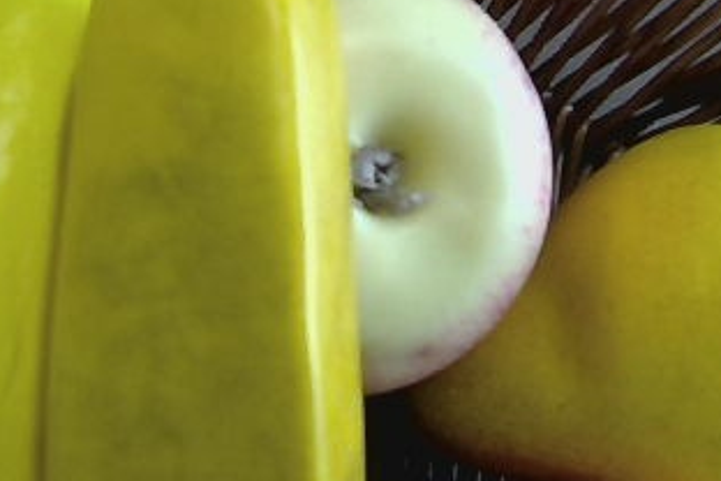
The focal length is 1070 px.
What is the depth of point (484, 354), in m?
0.200
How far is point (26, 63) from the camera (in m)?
0.155
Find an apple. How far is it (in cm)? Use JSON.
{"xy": [444, 156], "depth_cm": 16.8}
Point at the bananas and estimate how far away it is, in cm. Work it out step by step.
Pixel: (181, 297)
Edge pixels: (51, 267), (349, 254)
Apparent size = sqrt((349 - 51)^2 + (267 - 254)^2) = 298 px
Actual size ≈ 3.9 cm
Depth = focal length * actual size / apparent size = 1070 * 3.9 / 298 = 14.0 cm
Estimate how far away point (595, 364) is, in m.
0.185
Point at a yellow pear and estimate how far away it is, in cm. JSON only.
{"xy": [687, 334], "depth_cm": 17.5}
